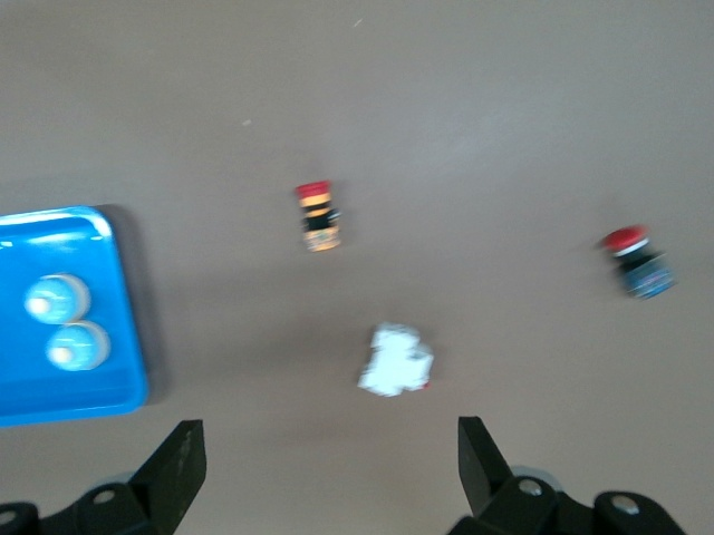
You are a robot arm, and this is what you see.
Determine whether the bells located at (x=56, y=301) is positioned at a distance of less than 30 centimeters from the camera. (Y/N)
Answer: N
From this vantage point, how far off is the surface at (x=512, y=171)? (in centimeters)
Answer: 49.3 centimeters
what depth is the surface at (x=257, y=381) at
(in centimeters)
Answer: 55.7 centimeters
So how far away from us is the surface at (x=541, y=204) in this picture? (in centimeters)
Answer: 49.7 centimeters
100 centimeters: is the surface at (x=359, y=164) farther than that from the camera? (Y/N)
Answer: N
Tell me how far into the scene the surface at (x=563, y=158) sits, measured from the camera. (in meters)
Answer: 0.487 meters
